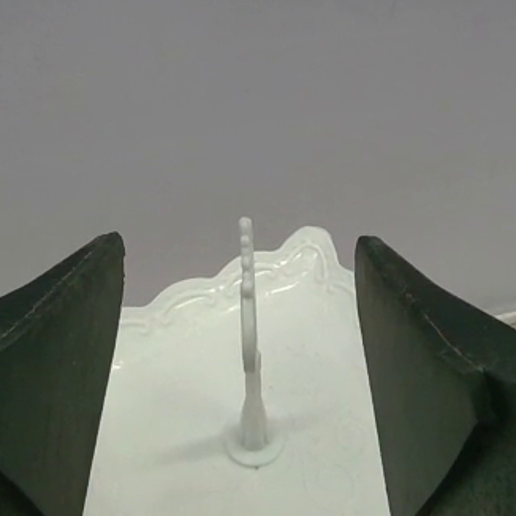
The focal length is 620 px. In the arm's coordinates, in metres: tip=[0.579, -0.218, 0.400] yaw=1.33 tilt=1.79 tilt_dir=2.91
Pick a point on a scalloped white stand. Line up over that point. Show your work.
Scalloped white stand: at (168, 486)
Where the gripper would land: (230, 489)
Error right in the image ≈ -0.022 m
Error up in the image ≈ 0.001 m
Image right, in the arm's axes = (cos(yaw), sin(yaw)) = (cos(1.33), sin(1.33)) = (0.238, 0.971)
Image up, in the arm's axes = (-sin(yaw), cos(yaw)) = (-0.971, 0.238)
Move = error right × image right + error up × image up = -0.022 × (0.238, 0.971) + 0.001 × (-0.971, 0.238) = (-0.006, -0.021) m
New position = tip + move = (0.579, -0.218) + (-0.006, -0.021) = (0.573, -0.239) m
Distance to move = √((-0.006)² + (-0.021)²) = 0.022 m
Lined up already (within 0.02 m)? 0.022 ≥ 0.02, so no
